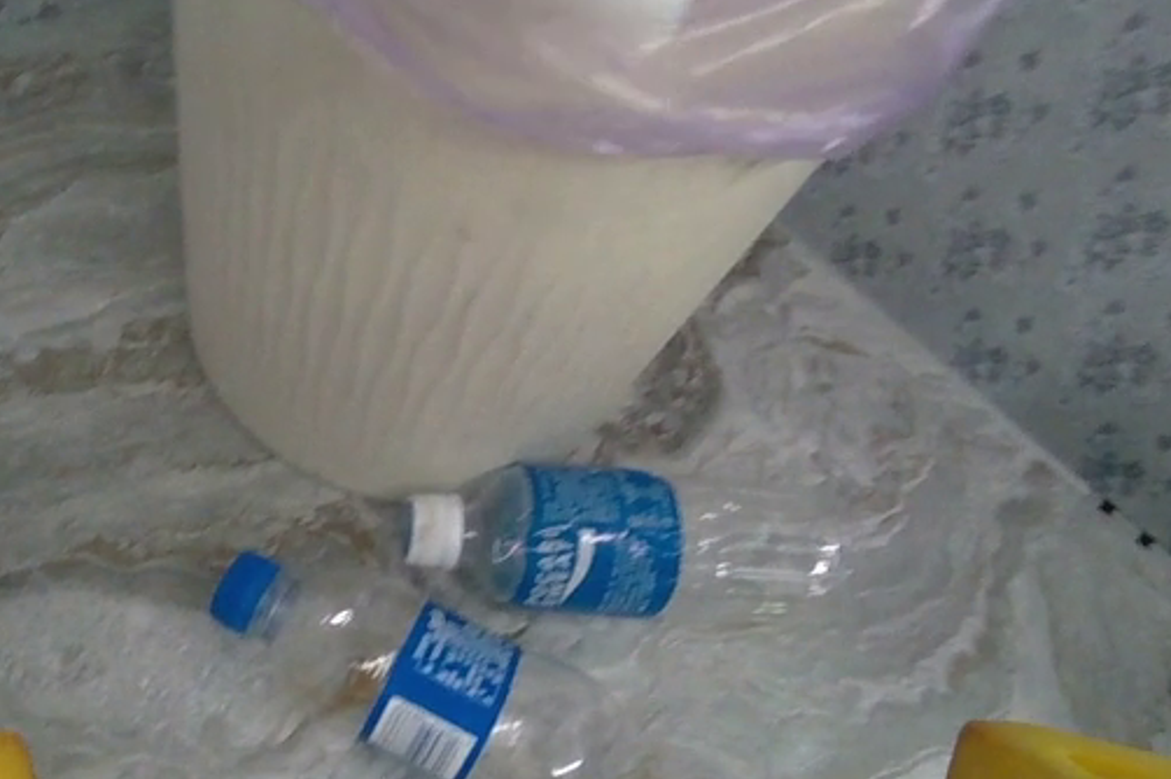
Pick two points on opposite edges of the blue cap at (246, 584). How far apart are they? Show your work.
Physical span ≈ 2.8 cm
Opposite edges: (223, 624), (262, 558)
Span in pixels = √((262 − 223)² + (624 − 558)²) = 77 px
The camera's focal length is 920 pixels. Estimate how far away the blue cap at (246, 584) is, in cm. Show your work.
Distance from the camera = focal length × physical span ÷ span in pixels = 920 × 2.8 ÷ 77 = 33.5 cm
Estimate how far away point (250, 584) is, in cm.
33.9
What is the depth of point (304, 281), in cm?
29.9
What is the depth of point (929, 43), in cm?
21.5
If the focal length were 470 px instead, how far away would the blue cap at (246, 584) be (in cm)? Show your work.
Distance from the camera = focal length × physical span ÷ span in pixels = 470 × 2.8 ÷ 77 = 17.1 cm
